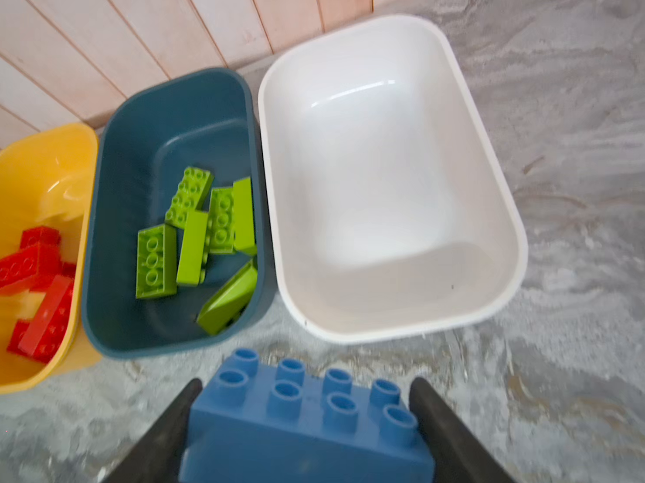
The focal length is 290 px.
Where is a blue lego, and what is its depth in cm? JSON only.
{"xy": [287, 431], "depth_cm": 6.3}
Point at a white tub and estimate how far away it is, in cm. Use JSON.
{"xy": [397, 229], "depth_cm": 27.0}
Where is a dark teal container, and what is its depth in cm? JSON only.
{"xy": [185, 122], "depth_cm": 34.4}
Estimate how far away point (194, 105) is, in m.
0.327
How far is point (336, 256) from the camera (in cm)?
27.5
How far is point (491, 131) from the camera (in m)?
0.276
